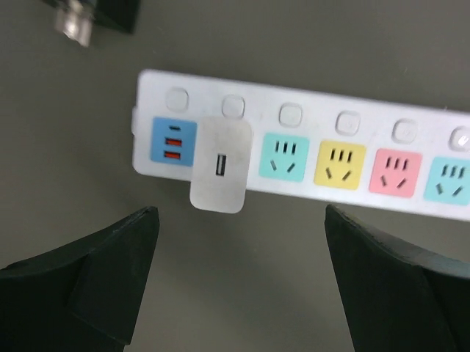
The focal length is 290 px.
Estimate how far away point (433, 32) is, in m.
0.220
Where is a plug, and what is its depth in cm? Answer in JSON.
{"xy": [77, 15], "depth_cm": 20.7}
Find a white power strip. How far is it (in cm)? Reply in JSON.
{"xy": [325, 147], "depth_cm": 21.1}
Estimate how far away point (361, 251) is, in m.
0.101
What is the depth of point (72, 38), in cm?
23.4
